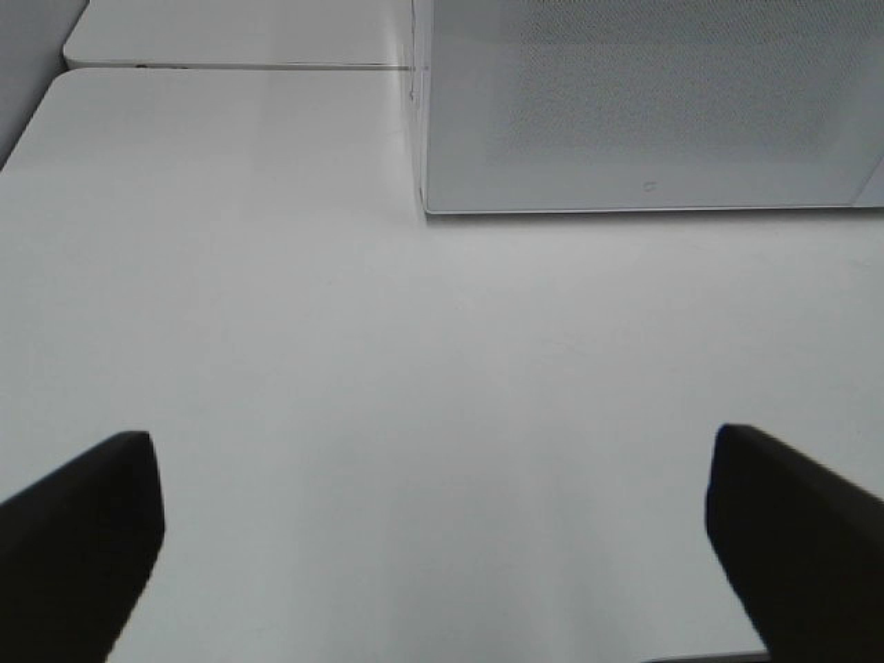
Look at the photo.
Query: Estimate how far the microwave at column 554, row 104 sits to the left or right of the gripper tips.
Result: 0.08 meters to the right
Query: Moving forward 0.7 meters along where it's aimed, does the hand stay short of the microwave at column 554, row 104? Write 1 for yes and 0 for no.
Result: 0
